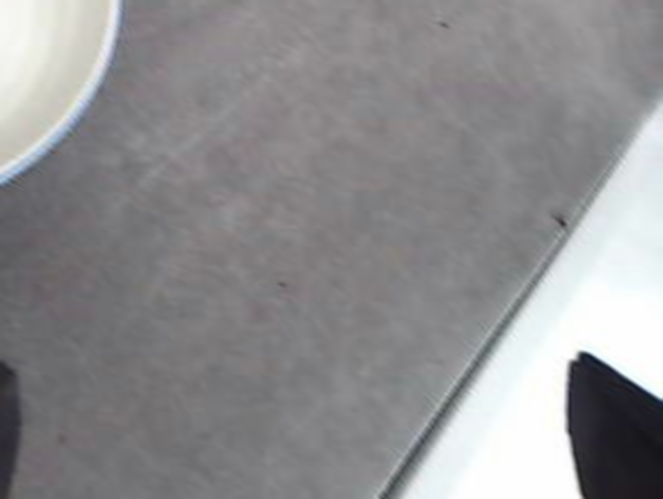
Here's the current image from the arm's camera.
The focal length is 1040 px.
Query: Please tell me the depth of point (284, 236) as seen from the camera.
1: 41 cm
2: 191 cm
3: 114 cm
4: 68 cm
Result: 1
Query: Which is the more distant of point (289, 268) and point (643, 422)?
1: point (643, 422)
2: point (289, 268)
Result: 2
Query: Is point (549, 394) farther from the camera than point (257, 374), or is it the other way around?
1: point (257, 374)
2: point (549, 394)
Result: 2
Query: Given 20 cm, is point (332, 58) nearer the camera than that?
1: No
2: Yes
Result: 1
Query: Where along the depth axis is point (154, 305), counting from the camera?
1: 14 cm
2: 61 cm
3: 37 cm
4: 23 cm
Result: 3
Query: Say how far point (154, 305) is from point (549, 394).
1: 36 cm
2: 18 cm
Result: 2
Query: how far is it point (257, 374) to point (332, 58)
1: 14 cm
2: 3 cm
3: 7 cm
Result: 1
